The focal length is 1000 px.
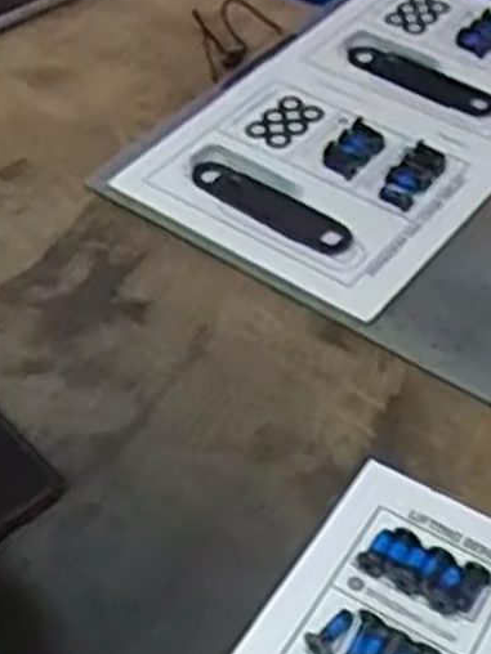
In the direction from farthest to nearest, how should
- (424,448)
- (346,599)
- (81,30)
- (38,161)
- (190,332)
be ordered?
(81,30), (38,161), (190,332), (424,448), (346,599)

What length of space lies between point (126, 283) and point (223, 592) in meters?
0.233

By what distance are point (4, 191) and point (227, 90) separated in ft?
0.641

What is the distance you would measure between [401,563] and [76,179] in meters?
0.384

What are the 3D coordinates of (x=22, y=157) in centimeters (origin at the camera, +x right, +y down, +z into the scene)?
(-16.7, -12.7, 76.0)

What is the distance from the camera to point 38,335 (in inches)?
25.09

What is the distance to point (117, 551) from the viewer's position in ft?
1.756

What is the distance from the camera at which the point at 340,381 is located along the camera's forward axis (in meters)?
0.602

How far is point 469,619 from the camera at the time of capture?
1.602 ft

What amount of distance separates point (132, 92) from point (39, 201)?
0.476 ft

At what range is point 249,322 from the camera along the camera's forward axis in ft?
2.077

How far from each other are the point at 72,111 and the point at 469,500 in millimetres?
454

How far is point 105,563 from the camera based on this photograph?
530 mm

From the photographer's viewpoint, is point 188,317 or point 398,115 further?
point 398,115

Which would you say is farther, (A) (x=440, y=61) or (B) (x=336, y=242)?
(A) (x=440, y=61)

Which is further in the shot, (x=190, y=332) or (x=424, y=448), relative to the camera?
(x=190, y=332)

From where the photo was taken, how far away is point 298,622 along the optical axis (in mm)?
499

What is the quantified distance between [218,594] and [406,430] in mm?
144

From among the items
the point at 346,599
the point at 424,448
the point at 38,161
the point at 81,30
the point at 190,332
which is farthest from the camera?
the point at 81,30

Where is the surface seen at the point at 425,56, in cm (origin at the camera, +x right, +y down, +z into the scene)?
(14.8, -22.3, 81.3)

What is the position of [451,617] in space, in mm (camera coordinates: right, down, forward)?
(101, 142, 489)

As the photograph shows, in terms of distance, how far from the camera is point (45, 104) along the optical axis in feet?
2.665

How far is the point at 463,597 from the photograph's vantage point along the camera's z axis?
1.613ft
